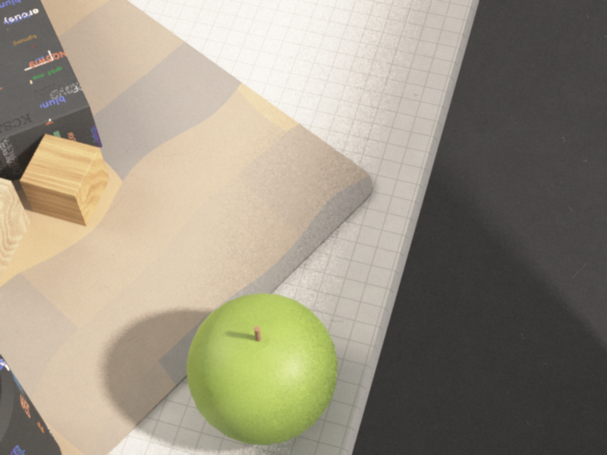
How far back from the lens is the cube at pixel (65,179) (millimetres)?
525 millimetres
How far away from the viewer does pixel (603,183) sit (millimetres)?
1342 millimetres
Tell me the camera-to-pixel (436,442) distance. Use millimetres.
1176 millimetres
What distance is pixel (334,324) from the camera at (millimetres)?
517 millimetres
